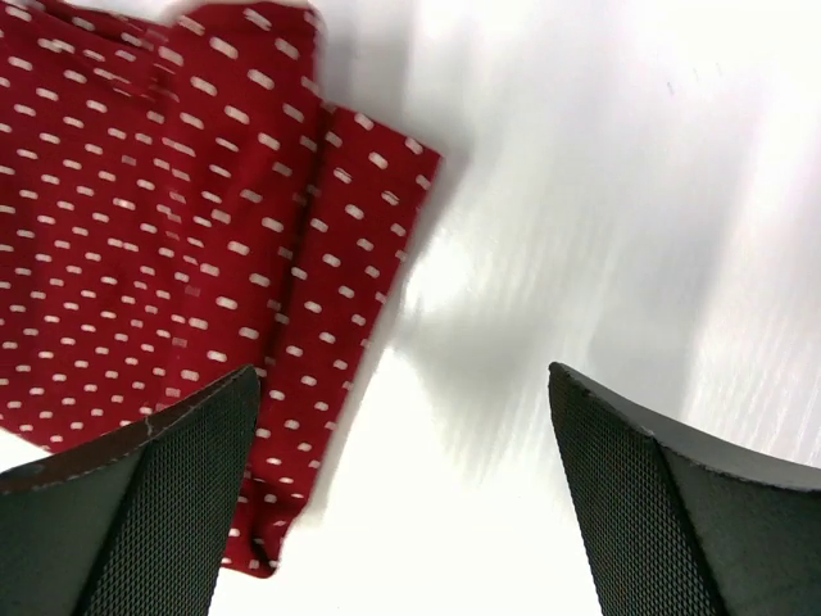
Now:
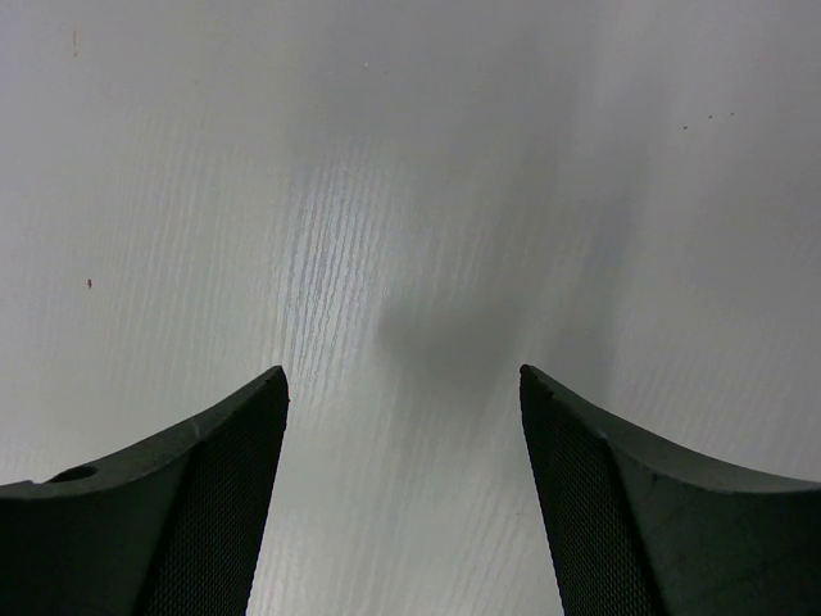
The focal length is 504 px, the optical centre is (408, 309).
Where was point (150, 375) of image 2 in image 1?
hidden
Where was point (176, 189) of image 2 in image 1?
hidden
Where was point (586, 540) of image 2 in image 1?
on the gripper
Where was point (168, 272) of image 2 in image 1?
hidden
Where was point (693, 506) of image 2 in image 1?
on the gripper
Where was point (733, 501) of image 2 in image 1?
on the gripper
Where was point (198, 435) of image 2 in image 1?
on the gripper
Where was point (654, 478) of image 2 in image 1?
on the gripper
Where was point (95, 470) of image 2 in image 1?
on the gripper
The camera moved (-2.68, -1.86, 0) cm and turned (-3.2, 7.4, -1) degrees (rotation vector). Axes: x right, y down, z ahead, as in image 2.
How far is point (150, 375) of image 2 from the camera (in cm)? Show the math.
Same point in image 1: hidden, so can't triangulate
Estimated depth ≈ 21.3 cm
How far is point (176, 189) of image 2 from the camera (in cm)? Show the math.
Same point in image 1: hidden, so can't triangulate
Estimated depth ≈ 19.8 cm
